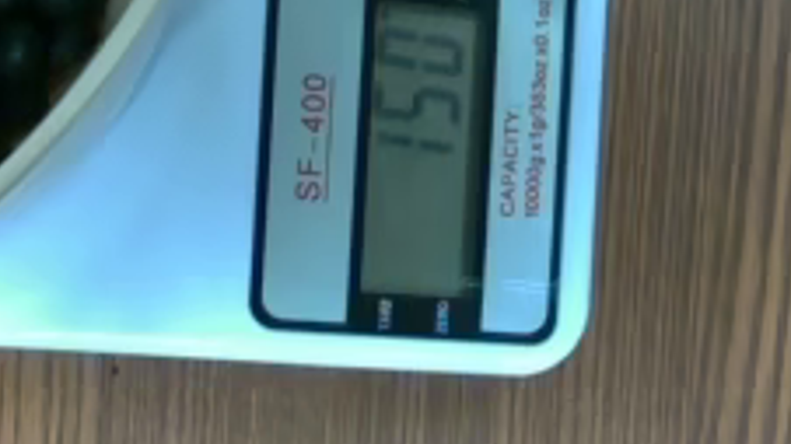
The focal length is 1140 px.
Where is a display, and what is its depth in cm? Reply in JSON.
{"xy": [418, 239], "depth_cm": 20.2}
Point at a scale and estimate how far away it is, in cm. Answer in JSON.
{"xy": [316, 211], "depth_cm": 19.9}
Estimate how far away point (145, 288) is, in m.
0.196
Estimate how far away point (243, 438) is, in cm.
21.9
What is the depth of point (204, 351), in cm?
19.8
